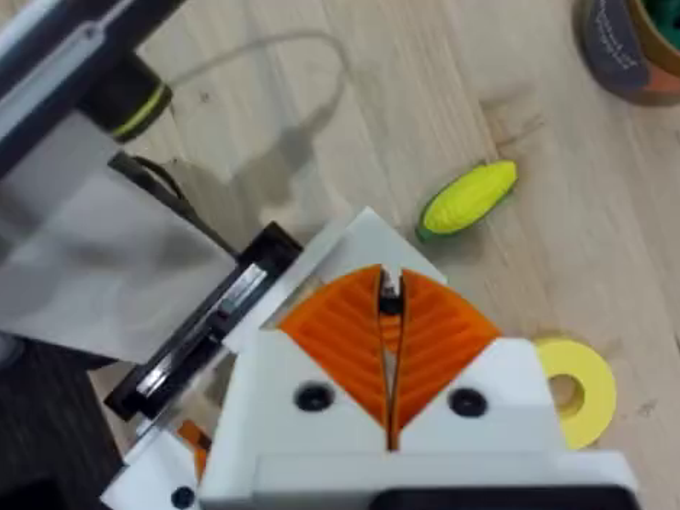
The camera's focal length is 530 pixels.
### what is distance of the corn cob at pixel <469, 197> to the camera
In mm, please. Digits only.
380

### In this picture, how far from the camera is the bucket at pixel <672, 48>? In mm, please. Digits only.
310

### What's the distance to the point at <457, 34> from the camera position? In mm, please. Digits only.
405

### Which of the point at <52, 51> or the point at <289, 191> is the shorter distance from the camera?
point at <52, 51>

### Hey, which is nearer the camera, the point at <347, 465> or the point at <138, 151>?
point at <347, 465>

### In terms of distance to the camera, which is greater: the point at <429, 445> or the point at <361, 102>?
point at <361, 102>

